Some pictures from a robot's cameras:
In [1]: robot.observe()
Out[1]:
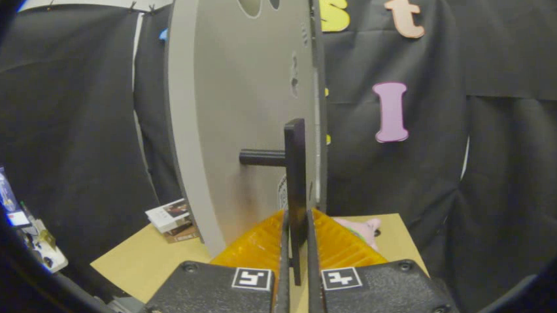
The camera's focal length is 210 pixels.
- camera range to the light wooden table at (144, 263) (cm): 59.3
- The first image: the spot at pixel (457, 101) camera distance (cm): 71.8
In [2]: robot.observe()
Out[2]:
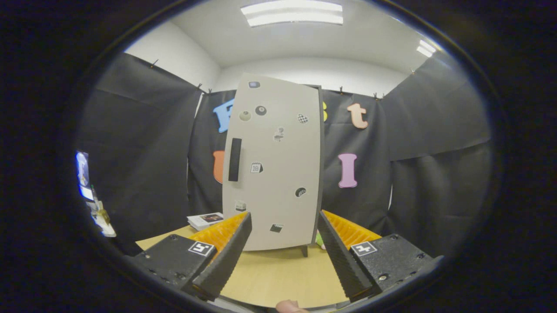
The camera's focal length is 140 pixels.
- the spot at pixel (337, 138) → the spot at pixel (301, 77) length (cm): 101.3
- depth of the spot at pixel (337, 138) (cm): 107.3
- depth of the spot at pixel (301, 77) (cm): 141.3
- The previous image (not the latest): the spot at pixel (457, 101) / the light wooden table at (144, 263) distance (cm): 156.3
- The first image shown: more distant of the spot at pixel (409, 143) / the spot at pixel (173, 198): spot at pixel (173, 198)
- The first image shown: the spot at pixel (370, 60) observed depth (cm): 79.2
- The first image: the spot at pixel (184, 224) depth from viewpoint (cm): 78.1
